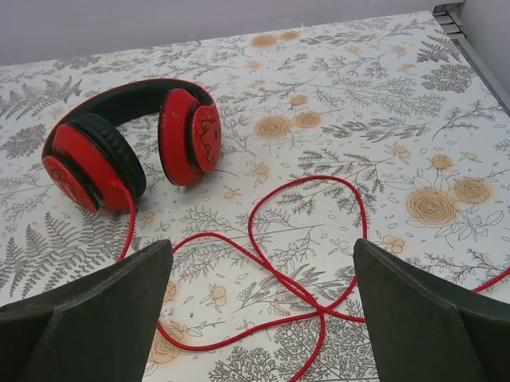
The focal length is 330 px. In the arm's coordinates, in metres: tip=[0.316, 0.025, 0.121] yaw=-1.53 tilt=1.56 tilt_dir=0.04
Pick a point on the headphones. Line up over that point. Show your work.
Headphones: pixel (87, 155)
Spot straight below the gripper: (281, 330)
Error right in the picture: about -0.141 m
Error up in the picture: about 0.114 m
Picture right, in the arm's axes = (cos(yaw), sin(yaw)) = (cos(-1.53), sin(-1.53)) = (0.041, -0.999)
Picture up, in the arm's axes = (-sin(yaw), cos(yaw)) = (0.999, 0.041)
Move = error right * picture right + error up * picture up = -0.141 * (0.041, -0.999) + 0.114 * (0.999, 0.041) = (0.108, 0.146) m
New position = tip + move = (0.316, 0.025) + (0.108, 0.146) = (0.424, 0.171) m
Distance to move = sqrt(0.108^2 + 0.146^2) = 0.182 m
Already lined up (within 0.02 m)? 0.182 >= 0.02, so no
